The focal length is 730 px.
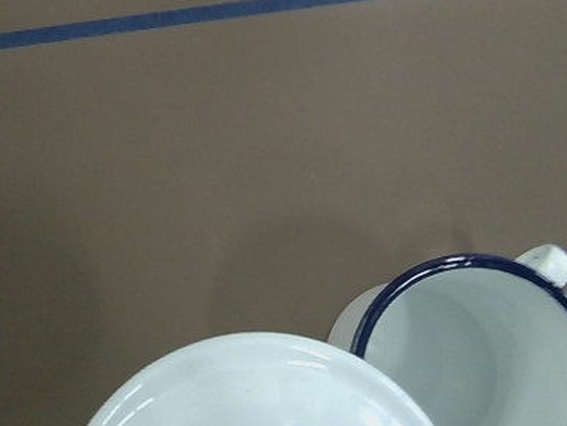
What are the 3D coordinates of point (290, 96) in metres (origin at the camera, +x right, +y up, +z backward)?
(0.004, 0.058, -0.364)

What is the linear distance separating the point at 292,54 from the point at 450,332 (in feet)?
0.52

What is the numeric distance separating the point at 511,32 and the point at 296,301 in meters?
0.18

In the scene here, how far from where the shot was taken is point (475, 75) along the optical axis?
1.222 ft

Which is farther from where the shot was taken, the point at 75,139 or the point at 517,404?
the point at 75,139

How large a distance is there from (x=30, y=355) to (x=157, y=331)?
0.06 meters

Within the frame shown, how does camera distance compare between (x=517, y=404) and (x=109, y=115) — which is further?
(x=109, y=115)

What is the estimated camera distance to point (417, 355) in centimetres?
32.8

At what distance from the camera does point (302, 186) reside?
1.169 ft

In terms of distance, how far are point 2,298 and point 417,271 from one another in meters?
0.19

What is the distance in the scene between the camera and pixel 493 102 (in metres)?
0.37

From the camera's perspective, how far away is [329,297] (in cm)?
35.0

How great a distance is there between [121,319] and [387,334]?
0.12m

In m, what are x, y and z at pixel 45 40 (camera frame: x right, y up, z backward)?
(-0.118, 0.086, -0.363)

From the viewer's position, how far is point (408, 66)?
371mm

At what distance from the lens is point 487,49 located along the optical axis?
0.38 meters

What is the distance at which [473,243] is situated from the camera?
0.36m

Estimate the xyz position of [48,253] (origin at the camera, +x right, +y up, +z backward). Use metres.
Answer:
(-0.112, -0.019, -0.345)

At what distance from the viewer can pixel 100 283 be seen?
13.51 inches

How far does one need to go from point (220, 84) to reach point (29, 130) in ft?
0.32

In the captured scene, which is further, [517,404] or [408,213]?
[408,213]
